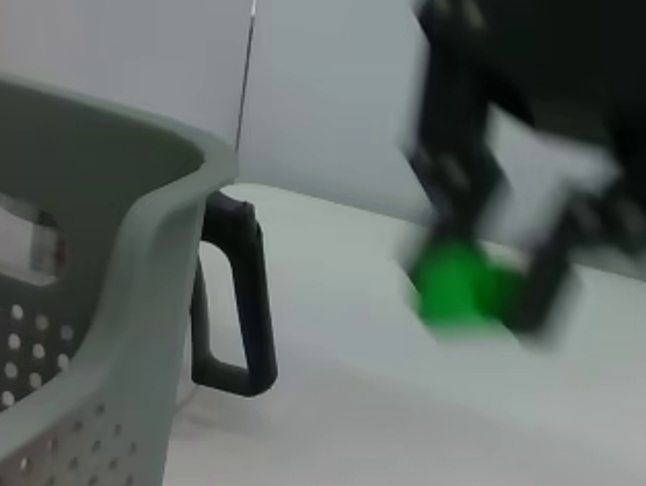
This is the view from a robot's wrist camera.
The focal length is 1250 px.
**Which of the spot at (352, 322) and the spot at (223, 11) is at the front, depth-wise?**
The spot at (352, 322).

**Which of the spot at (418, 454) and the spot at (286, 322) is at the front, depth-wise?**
The spot at (418, 454).

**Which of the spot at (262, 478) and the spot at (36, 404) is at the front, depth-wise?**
The spot at (36, 404).

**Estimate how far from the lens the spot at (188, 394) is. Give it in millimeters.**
627 millimeters.

